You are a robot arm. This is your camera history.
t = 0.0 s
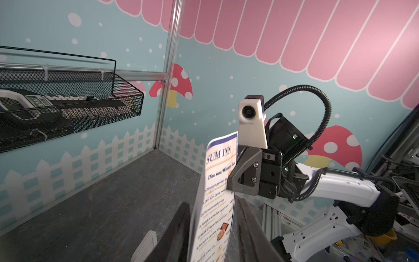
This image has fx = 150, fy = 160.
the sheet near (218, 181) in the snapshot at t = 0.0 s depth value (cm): 15.8
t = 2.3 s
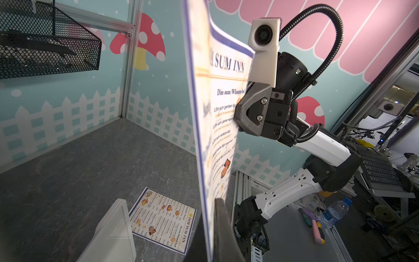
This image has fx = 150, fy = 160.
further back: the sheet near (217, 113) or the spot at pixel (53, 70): spot at pixel (53, 70)
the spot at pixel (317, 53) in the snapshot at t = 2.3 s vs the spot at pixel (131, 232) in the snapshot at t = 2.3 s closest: spot at pixel (131, 232) in the snapshot at t = 2.3 s
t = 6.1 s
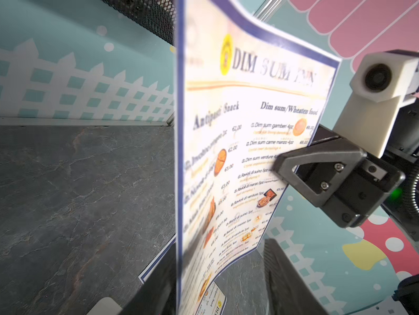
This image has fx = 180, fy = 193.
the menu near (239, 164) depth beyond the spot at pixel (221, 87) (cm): 4.9
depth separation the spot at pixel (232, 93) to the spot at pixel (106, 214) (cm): 30.7
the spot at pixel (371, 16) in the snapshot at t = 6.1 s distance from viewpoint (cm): 49.3
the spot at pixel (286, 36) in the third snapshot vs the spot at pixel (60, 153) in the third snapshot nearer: spot at pixel (286, 36) in the third snapshot
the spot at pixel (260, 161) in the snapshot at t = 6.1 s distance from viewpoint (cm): 13.4
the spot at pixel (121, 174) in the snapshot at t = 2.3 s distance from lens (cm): 55.7
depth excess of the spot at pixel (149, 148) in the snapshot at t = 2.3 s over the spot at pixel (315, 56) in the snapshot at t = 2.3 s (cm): 15.7
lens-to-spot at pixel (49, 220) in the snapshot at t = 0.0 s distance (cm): 46.4
